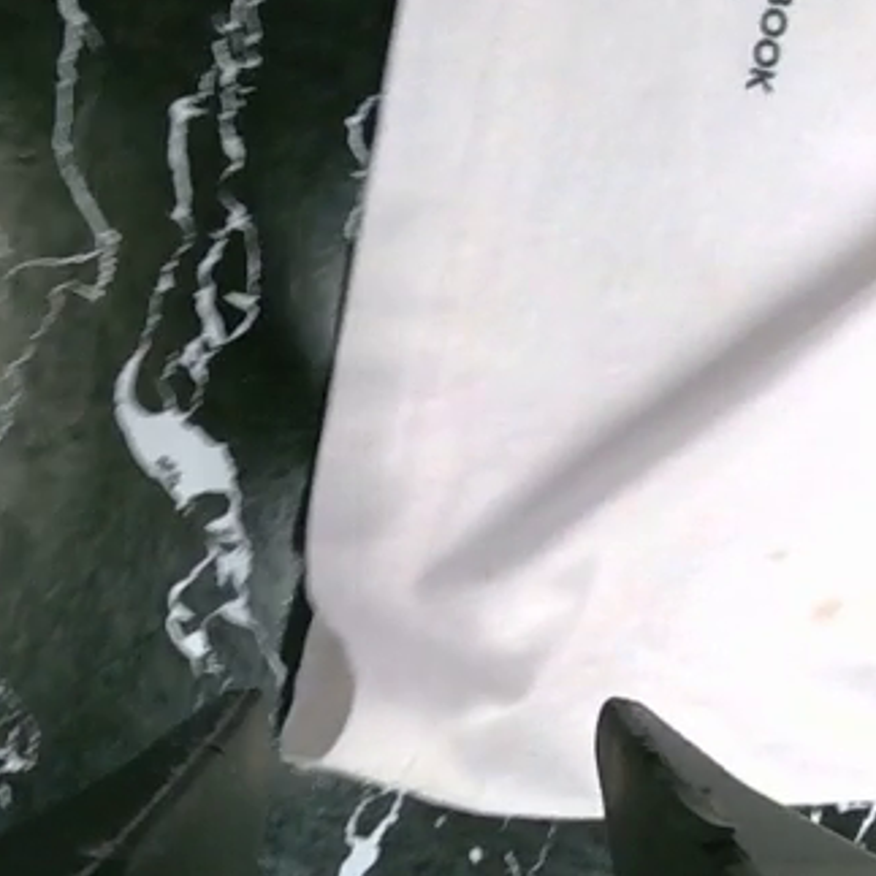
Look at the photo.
**With 20 cm more along my pointing direction, would I still be short of the white cloth at (825, 389)?**
No

**what sideways move puts the gripper in line with the white cloth at (825, 389)? (Unit: cm)**
right by 9.0

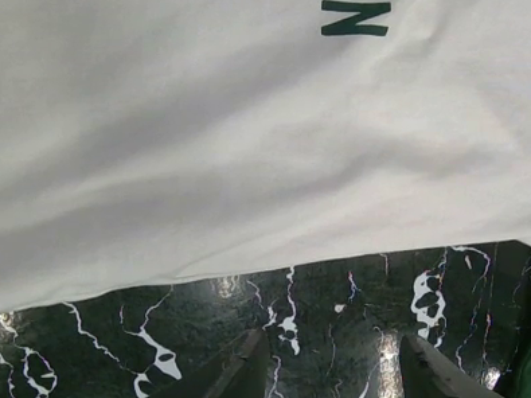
**With 16 cm more along my pointing direction, would I still be short of the white cloth at (132, 116)?**
No

**what sideways move puts the gripper in line with the white cloth at (132, 116)? (Unit: cm)**
left by 8.1

